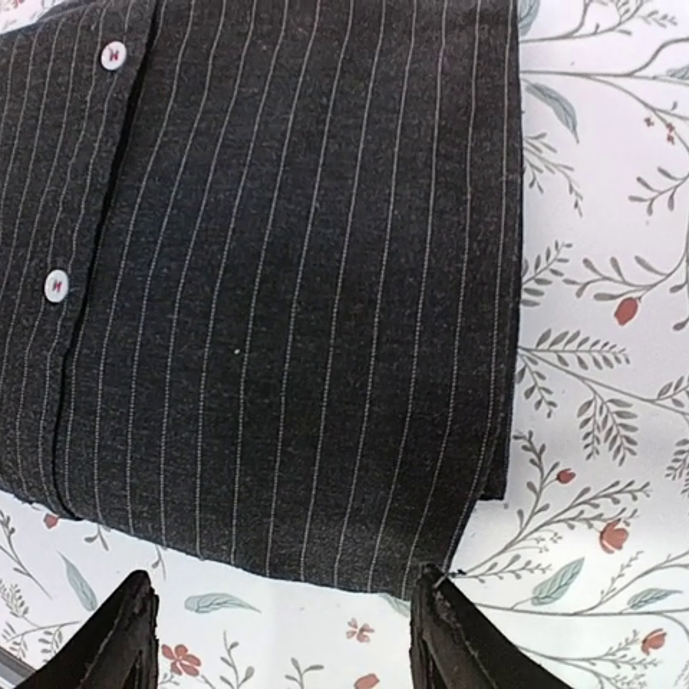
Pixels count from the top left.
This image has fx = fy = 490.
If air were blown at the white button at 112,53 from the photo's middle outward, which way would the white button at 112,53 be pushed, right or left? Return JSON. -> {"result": "left"}
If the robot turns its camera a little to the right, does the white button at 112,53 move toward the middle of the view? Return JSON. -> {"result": "no"}
